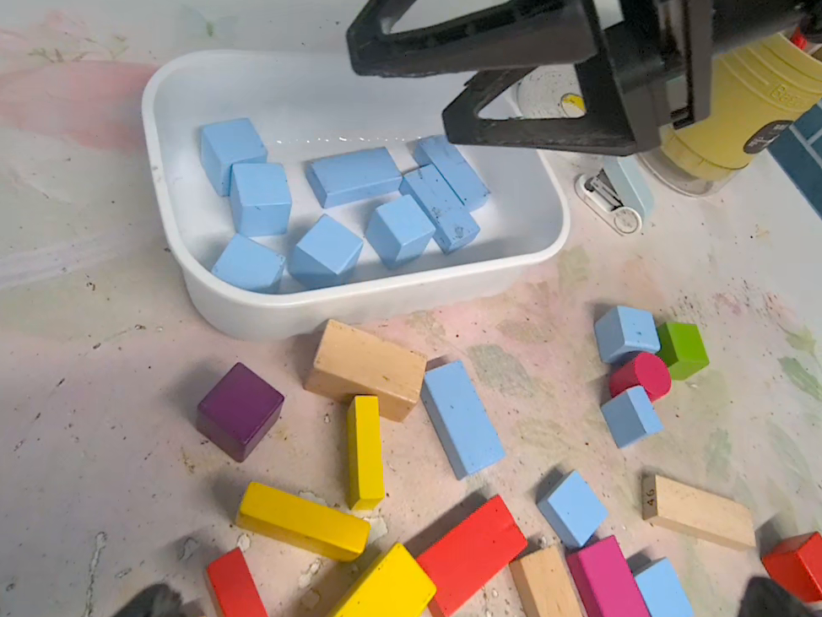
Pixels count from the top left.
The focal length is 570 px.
Sideways direction to move the gripper away from the white tray @ (367, 302)?
a) right b) left
Answer:
a
Which vertical direction in the image is the white tray @ (367, 302) from the loose blue brick @ (462, 418)? Choose up or down.
a) up b) down
Answer:
a
